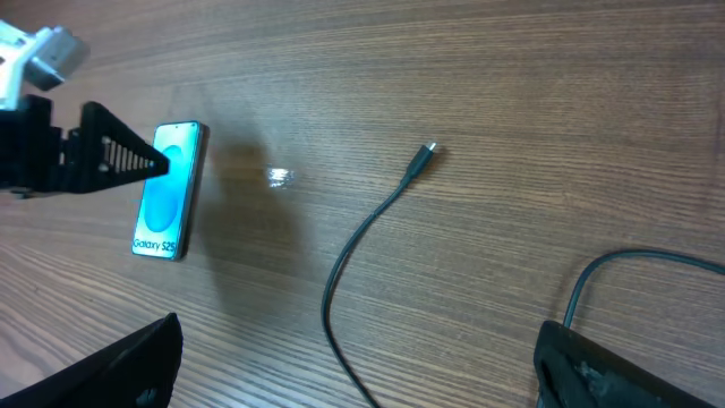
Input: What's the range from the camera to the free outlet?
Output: free outlet not found
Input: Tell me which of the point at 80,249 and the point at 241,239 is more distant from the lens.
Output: the point at 80,249
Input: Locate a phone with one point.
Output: 170,204
